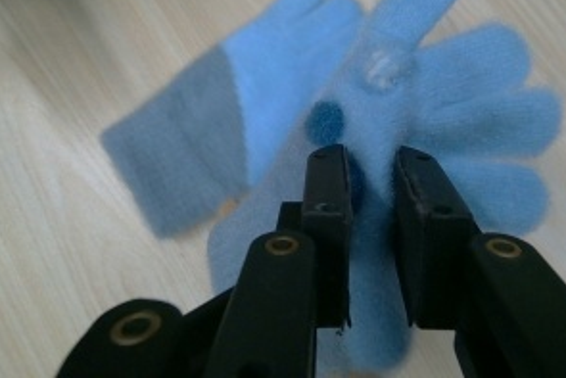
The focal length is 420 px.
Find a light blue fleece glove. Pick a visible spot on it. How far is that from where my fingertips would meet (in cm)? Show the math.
Where the fingertips would meet: at (358, 179), depth: about 11.2 cm
Light blue fleece glove: at (192, 146), depth: about 17.4 cm
Ahead = object depth - fingertip depth = 17.4 - 11.2 = 6.2 cm
Right of the fingertips: about -6.4 cm
Down from the fingertips: about -0.9 cm
Straight-line distance = sqrt(ahead^2 + right^2 + down^2) = sqrt(6.2^2 + (-6.4)^2 + (-0.9)^2) = 9.0 cm
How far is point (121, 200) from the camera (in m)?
0.18
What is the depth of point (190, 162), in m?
0.17
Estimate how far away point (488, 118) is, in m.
0.09
